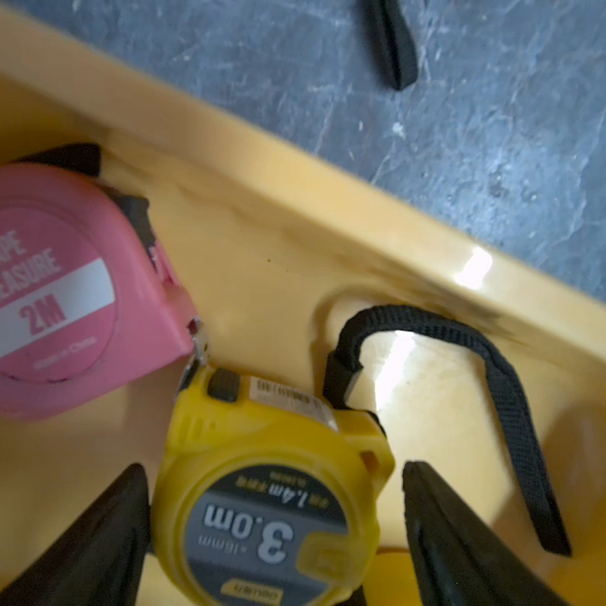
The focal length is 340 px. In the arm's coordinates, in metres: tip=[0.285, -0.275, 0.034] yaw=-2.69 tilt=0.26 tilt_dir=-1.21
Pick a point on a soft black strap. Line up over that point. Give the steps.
Soft black strap: pixel (380, 318)
Going straight down, the gripper lands at: (272, 485)
Error right in the picture ≈ 0.033 m
Error up in the picture ≈ 0.042 m
Picture right, in the arm's axes = (cos(yaw), sin(yaw)) = (cos(-2.69), sin(-2.69)) = (-0.900, -0.436)
Picture up, in the arm's axes = (-sin(yaw), cos(yaw)) = (0.436, -0.900)
Move = error right * picture right + error up * picture up = 0.033 * (-0.900, -0.436) + 0.042 * (0.436, -0.900) = (-0.011, -0.052) m
Target = tip + move = (0.285, -0.275) + (-0.011, -0.052) = (0.274, -0.327) m
Length of the move = sqrt((-0.011)^2 + (-0.052)^2) = 0.053 m
Lined up before moving (within 0.02 m)? 0.053 >= 0.02, so no
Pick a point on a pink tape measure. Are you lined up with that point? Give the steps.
Pink tape measure: pixel (57, 310)
Going straight down, the gripper lands at: (272, 485)
Error right in the picture ≈ -0.049 m
Error up in the picture ≈ 0.049 m
Picture right, in the arm's axes = (cos(yaw), sin(yaw)) = (cos(-2.69), sin(-2.69)) = (-0.900, -0.436)
Picture up, in the arm's axes = (-sin(yaw), cos(yaw)) = (0.436, -0.900)
Move = error right * picture right + error up * picture up = -0.049 * (-0.900, -0.436) + 0.049 * (0.436, -0.900) = (0.065, -0.023) m
Target = tip + move = (0.285, -0.275) + (0.065, -0.023) = (0.350, -0.298) m
Length of the move = sqrt(0.065^2 + (-0.023)^2) = 0.069 m
Lined up (within 0.02 m)? 0.069 >= 0.02, so no
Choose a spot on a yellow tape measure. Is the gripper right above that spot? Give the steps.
Yellow tape measure: pixel (275, 470)
Going straight down, the gripper lands at: (272, 485)
Error right in the picture ≈ 0.001 m
Error up in the picture ≈ 0.017 m
Picture right, in the arm's axes = (cos(yaw), sin(yaw)) = (cos(-2.69), sin(-2.69)) = (-0.900, -0.436)
Picture up, in the arm's axes = (-sin(yaw), cos(yaw)) = (0.436, -0.900)
Move = error right * picture right + error up * picture up = 0.001 * (-0.900, -0.436) + 0.017 * (0.436, -0.900) = (0.007, -0.016) m
Target = tip + move = (0.285, -0.275) + (0.007, -0.016) = (0.292, -0.291) m
Length of the move = sqrt(0.007^2 + (-0.016)^2) = 0.017 m
Lined up (within 0.02 m)? 0.017 < 0.02, so yes
